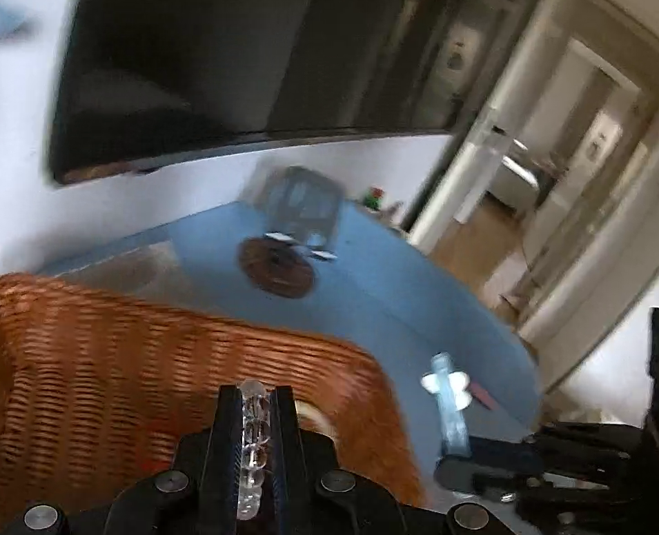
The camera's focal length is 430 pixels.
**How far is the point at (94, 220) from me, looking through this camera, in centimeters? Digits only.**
34.0

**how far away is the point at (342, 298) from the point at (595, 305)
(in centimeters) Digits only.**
216.0

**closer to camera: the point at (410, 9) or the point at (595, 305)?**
point at (410, 9)

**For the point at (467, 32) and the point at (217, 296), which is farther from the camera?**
point at (467, 32)

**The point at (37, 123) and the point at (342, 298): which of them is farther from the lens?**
point at (342, 298)

